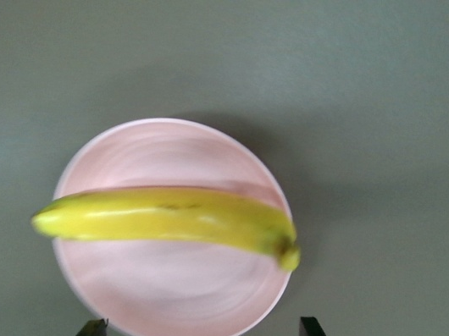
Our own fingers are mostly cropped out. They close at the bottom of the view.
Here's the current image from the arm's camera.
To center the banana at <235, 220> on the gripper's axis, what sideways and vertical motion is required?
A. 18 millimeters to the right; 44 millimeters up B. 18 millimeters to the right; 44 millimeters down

A

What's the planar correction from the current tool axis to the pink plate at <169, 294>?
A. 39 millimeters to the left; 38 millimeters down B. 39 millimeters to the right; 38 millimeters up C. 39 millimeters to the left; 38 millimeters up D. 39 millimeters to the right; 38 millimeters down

A

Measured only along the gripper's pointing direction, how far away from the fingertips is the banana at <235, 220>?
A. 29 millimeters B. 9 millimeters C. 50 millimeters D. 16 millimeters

C

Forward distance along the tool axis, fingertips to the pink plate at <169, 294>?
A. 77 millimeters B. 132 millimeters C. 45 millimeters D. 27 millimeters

B

